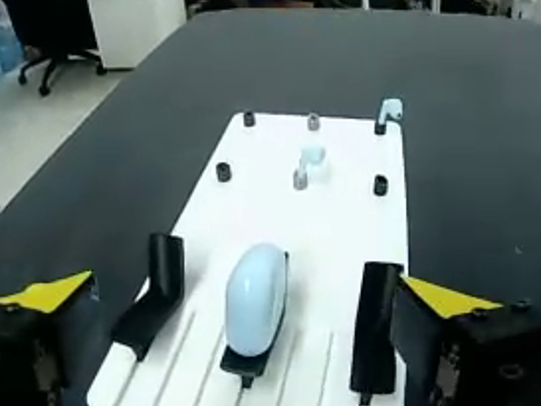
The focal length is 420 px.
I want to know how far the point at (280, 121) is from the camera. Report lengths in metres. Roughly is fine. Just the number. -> 0.39
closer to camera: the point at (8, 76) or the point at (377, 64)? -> point at (377, 64)
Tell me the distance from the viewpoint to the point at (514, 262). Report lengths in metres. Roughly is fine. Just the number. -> 0.25
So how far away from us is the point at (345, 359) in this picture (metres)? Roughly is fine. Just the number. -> 0.21
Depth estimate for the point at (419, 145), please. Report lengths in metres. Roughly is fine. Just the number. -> 0.36
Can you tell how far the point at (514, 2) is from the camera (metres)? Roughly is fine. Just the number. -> 2.26
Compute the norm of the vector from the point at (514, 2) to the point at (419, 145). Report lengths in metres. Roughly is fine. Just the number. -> 2.75
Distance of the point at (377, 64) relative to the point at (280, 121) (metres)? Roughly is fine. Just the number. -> 0.19
